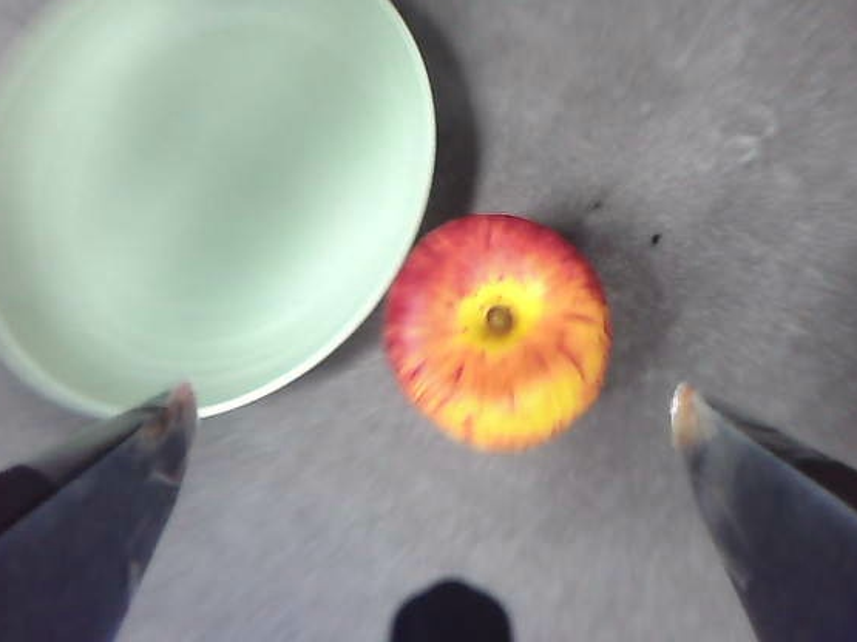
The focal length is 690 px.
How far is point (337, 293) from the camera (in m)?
0.266
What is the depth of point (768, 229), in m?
0.246
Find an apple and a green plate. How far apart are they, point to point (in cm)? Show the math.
Apple: pixel (497, 314), depth ≈ 19.6 cm
Green plate: pixel (192, 187), depth ≈ 29.8 cm
Difference across the image ≈ 13.1 cm
Depth difference = 29.8 - 19.6 = 10.2 cm
Straight-line distance = √(difference across the image² + depth difference²) = √(13.1² + 10.2²) = 16.6 cm
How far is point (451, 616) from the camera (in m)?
0.239
